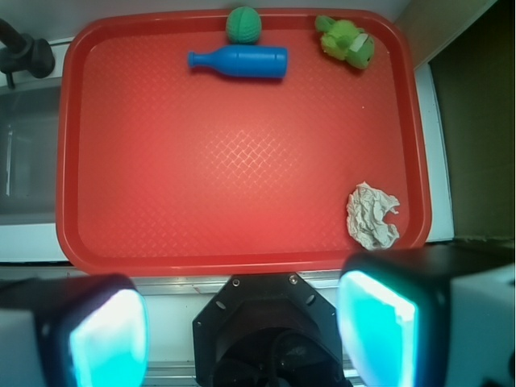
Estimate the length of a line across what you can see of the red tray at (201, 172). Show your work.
Physical span ≈ 42.3 cm
Edge pixels: (59, 148), (421, 134)
Span in pixels = √((421 - 59)² + (148 - 134)²) = 362 px
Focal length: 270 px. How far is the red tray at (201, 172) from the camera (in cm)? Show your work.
Depth = focal length · physical span / span in pixels = 270 · 42.3 / 362 = 31.5 cm
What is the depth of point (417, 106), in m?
0.307
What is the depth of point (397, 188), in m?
0.311
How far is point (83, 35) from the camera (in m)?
0.307
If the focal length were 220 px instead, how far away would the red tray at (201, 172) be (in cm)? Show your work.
Depth = focal length · physical span / span in pixels = 220 · 42.3 / 362 = 25.7 cm
